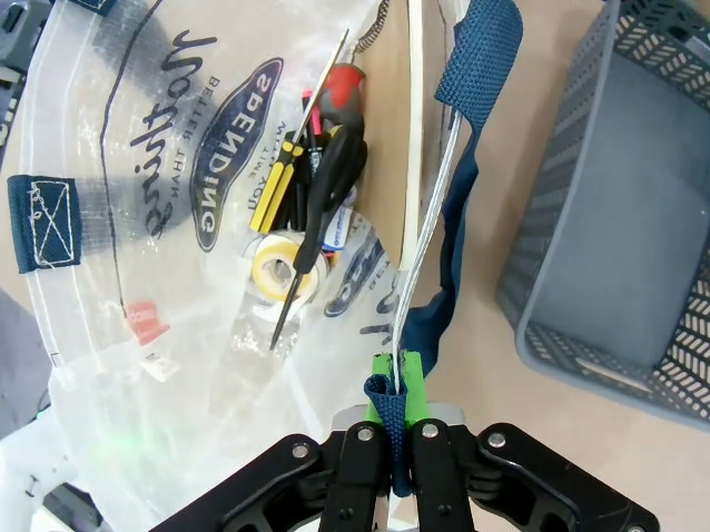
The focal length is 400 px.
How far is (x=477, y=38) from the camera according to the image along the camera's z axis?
0.10 m

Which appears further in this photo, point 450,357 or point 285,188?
point 450,357

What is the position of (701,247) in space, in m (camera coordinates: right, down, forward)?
(0.383, -0.023, 0.322)

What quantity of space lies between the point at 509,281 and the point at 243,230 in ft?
0.73

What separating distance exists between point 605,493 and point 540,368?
177 mm

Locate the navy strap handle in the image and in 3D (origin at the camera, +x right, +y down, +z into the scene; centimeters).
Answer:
(479,56), at (3.5, -5.9, 9.9)

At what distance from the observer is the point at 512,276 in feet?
1.01

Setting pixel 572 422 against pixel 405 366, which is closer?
pixel 405 366

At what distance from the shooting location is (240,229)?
0.32 m

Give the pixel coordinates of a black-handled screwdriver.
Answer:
[334,181]

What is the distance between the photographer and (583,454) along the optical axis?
14.44 inches

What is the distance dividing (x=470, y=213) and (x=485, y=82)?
0.25 meters

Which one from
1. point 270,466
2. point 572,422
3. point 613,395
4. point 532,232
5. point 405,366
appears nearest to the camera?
point 270,466

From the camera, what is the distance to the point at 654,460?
0.36m

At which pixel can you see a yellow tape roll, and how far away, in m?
(282, 271), 0.326 m

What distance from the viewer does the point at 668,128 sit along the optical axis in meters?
0.31

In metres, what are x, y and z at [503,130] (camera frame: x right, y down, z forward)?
(0.135, -0.124, 0.334)

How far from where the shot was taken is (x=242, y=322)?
324 millimetres

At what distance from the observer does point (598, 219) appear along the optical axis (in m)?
0.33

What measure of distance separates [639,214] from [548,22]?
0.21 m
